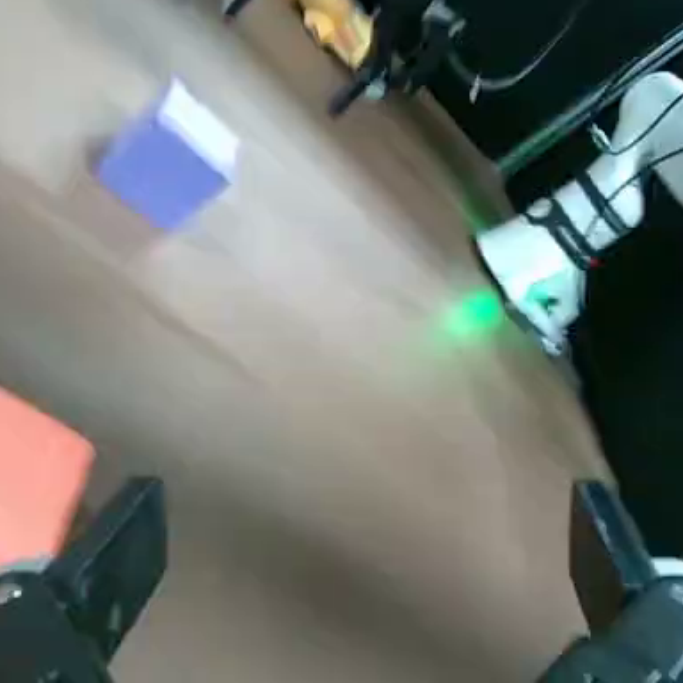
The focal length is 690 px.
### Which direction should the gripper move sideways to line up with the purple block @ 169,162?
Left.

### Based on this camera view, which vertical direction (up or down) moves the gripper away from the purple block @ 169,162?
Down.

